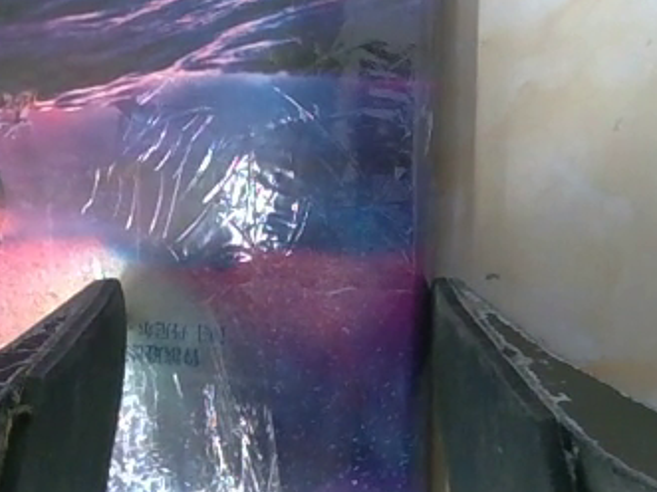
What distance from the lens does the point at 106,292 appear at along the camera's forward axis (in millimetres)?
135

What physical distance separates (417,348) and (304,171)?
0.03 m

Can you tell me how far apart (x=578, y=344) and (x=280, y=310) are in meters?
0.05

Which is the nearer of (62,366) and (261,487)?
(62,366)

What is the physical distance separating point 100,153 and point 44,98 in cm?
1.4

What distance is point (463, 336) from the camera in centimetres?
12.5

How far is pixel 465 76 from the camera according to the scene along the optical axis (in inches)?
5.76

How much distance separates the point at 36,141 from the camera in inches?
5.92

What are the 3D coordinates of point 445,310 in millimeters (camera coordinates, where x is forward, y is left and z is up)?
(137, -18, -10)

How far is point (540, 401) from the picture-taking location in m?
0.09

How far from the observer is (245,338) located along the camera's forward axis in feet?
0.48

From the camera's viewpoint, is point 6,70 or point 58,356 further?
point 6,70

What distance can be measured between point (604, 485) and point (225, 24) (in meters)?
0.10

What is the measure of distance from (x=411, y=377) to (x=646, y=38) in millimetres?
64

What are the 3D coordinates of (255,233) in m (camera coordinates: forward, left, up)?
(0.144, 0.012, 0.002)

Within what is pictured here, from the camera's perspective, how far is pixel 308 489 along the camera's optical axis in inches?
5.84

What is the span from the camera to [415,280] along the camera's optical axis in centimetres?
14.1

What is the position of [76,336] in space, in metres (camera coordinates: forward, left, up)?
(0.113, 0.033, -0.012)

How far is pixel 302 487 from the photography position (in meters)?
0.15

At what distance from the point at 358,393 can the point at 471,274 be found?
2.8cm

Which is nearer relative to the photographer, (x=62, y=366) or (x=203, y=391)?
(x=62, y=366)
